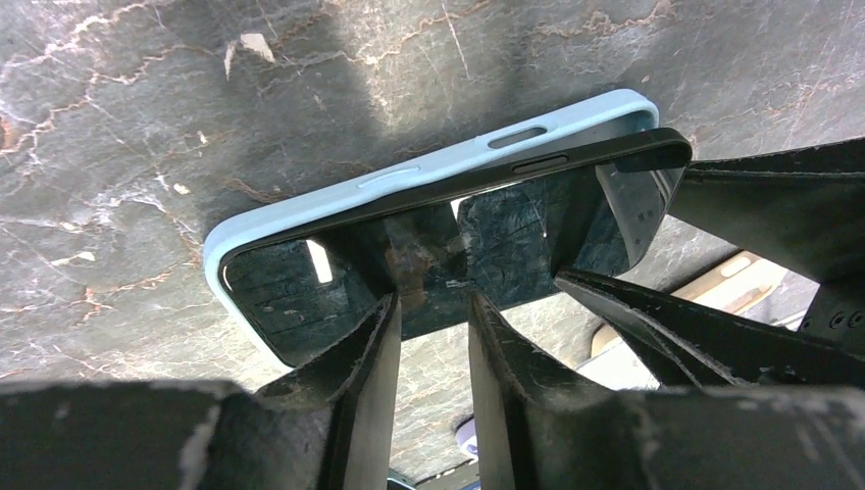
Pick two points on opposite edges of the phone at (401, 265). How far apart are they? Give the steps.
Real size: about 14.0 cm
Edge pixels: (243, 314), (677, 181)
Apparent size = sqrt((677 - 243)^2 + (314 - 181)^2) = 454 px
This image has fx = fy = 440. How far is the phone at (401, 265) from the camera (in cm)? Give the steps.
Depth = focal length * real size / apparent size = 440 * 14.0 / 454 = 13.6 cm
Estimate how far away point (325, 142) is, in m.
0.120
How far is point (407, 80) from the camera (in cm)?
11.6
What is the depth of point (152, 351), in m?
0.146
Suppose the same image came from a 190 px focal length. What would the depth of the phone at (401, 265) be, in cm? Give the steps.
Depth = focal length * real size / apparent size = 190 * 14.0 / 454 = 5.9 cm
